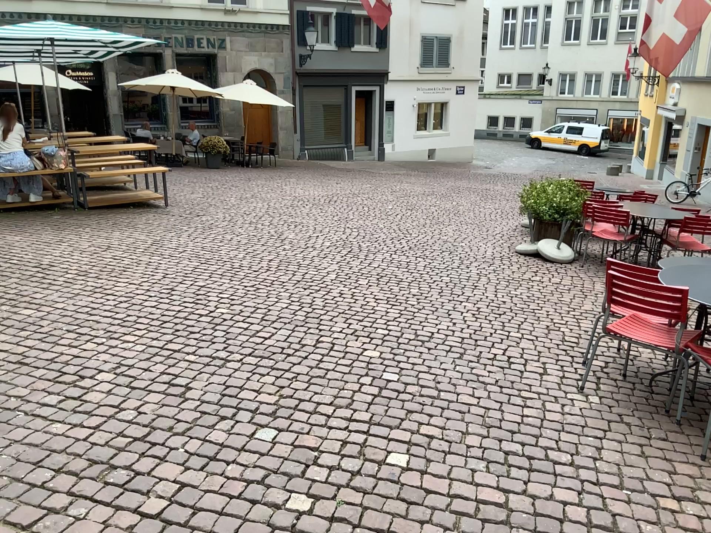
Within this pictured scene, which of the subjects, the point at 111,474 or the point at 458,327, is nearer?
the point at 111,474

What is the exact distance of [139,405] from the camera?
2.88 m

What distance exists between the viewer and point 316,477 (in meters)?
2.41

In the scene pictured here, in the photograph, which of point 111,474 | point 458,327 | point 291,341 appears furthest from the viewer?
point 458,327

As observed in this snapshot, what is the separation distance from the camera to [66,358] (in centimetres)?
334

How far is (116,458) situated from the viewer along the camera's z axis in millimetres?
2451

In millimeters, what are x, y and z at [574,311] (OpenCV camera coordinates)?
(1846, 362, 4836)

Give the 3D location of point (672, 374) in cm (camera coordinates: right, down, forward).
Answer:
(200, 67, 367)

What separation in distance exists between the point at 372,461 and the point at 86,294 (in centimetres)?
287

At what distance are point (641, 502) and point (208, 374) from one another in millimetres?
2174

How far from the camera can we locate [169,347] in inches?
141

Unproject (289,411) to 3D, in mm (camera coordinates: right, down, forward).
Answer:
(-302, 716, 2932)

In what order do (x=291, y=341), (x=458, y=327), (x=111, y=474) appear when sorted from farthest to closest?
(x=458, y=327) → (x=291, y=341) → (x=111, y=474)

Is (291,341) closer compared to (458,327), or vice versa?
(291,341)

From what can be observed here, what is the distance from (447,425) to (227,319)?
1847 millimetres

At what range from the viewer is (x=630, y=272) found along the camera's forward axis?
10.8 feet

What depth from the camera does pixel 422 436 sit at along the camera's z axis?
2.78 m

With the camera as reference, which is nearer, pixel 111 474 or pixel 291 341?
pixel 111 474

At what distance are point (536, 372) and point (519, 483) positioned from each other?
1210 mm

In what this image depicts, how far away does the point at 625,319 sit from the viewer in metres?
3.25

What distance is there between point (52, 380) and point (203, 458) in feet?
3.64

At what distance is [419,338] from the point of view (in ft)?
13.1

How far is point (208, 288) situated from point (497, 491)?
301 cm
